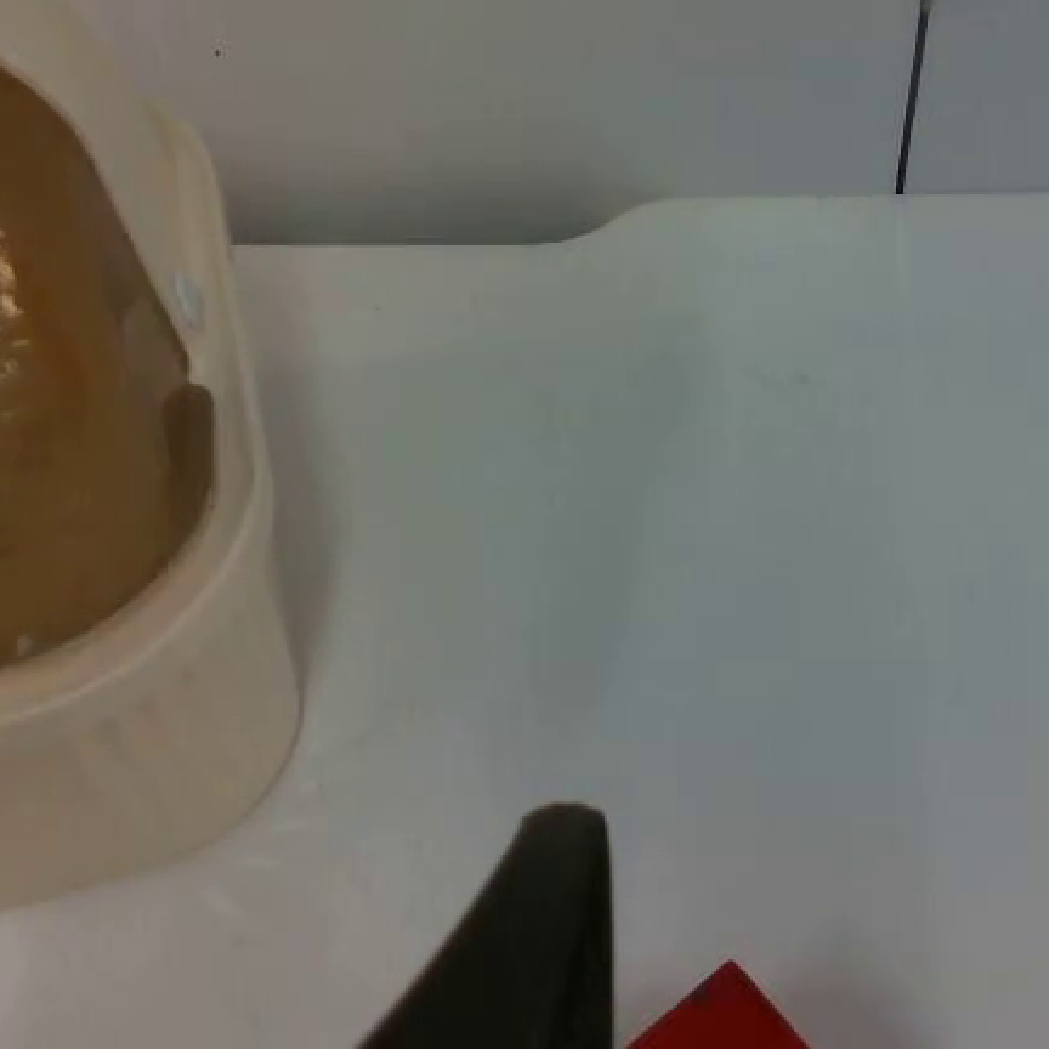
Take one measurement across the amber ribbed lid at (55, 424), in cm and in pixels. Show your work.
Real span ≈ 13.6 cm
Edge pixels: (55, 115), (55, 644)
Span in the image = 644 - 115 = 529 px
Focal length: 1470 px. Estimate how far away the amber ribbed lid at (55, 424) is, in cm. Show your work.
Depth = focal length × real span / span in the image = 1470 × 13.6 / 529 = 37.8 cm
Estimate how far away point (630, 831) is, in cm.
49.4
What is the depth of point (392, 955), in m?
0.471
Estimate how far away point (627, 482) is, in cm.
58.4
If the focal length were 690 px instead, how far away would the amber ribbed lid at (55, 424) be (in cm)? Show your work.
Depth = focal length × real span / span in the image = 690 × 13.6 / 529 = 17.7 cm
